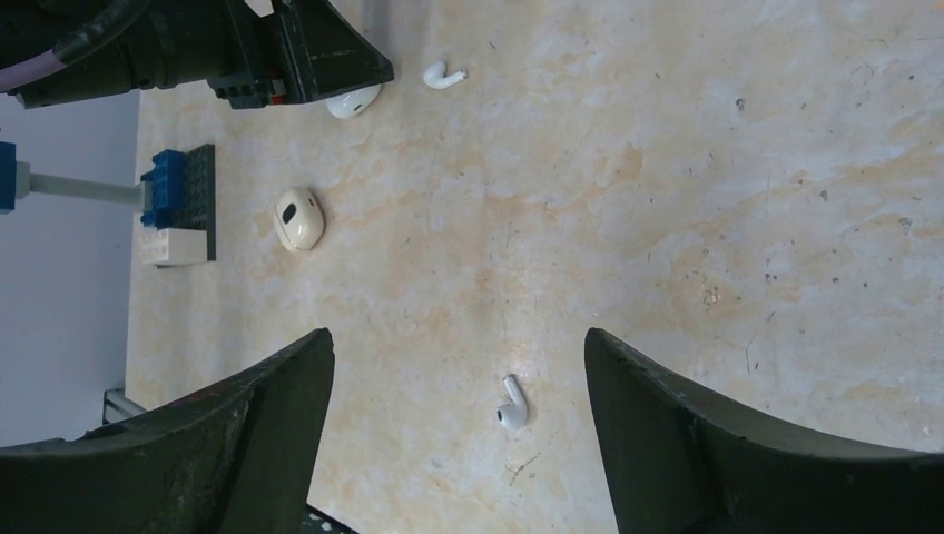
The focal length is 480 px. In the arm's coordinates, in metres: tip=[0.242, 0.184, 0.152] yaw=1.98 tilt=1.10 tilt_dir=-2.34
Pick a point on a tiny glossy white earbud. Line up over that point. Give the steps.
Tiny glossy white earbud: pixel (512, 412)
Going straight down, the gripper lands at: (618, 328)
Offset right in the image ≈ -0.065 m
Offset up in the image ≈ -0.051 m
Image right, in the arm's axes = (cos(yaw), sin(yaw)) = (cos(1.98), sin(1.98)) = (-0.398, 0.917)
Image up, in the arm's axes = (-sin(yaw), cos(yaw)) = (-0.917, -0.398)
Move = offset right × image right + offset up × image up = -0.065 × (-0.398, 0.917) + (-0.051) × (-0.917, -0.398) = (0.073, -0.039) m
New position = tip + move = (0.242, 0.184) + (0.073, -0.039) = (0.315, 0.145) m
Distance to move = √(0.073² + (-0.039)²) = 0.083 m
Lined up before the move (within 0.02 m)? 0.083 ≥ 0.02, so no
